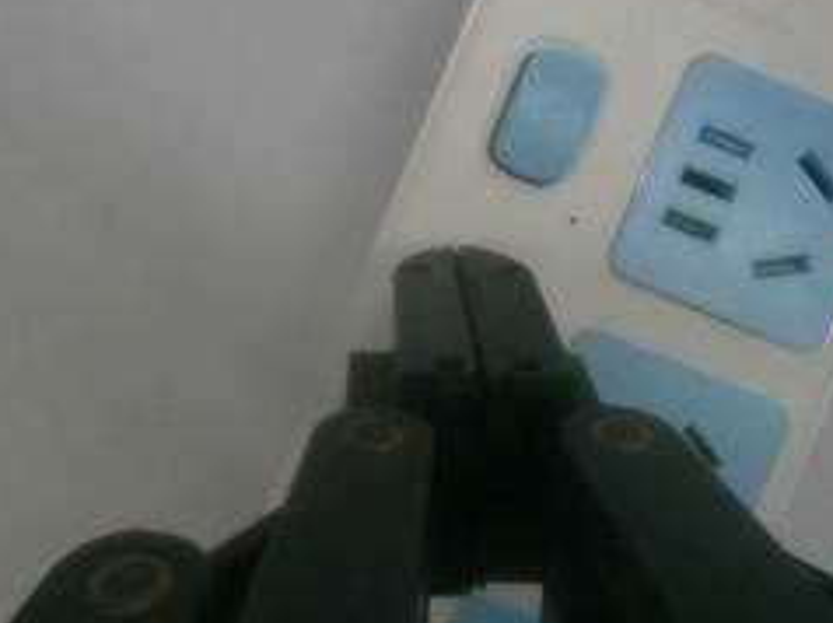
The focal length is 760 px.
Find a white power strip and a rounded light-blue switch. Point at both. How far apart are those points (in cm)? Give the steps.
White power strip: at (771, 103), depth ≈ 10.8 cm
Rounded light-blue switch: at (547, 117), depth ≈ 10.8 cm
Offset across the image ≈ 3.2 cm
Depth offset = 10.8 - 10.8 = 0.0 cm
Distance = √(offset across the image² + depth offset²) = √(3.2² + 0.0²) = 3.2 cm
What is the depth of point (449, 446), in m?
0.076
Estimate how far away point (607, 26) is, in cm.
10.8
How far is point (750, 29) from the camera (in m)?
0.108
